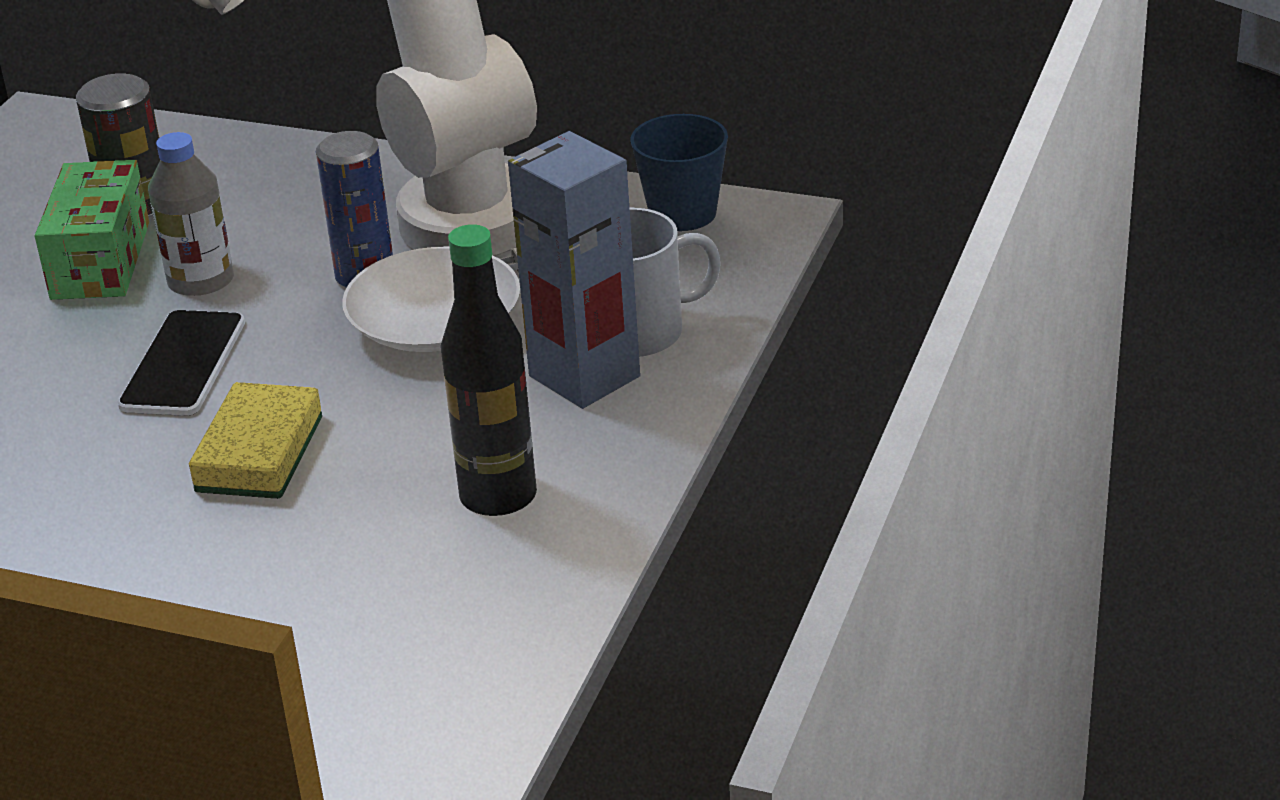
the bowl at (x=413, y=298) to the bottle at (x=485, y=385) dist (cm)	33
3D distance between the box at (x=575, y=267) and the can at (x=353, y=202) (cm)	27
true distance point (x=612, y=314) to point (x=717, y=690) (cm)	86
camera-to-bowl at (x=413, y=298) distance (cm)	202
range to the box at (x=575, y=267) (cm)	181
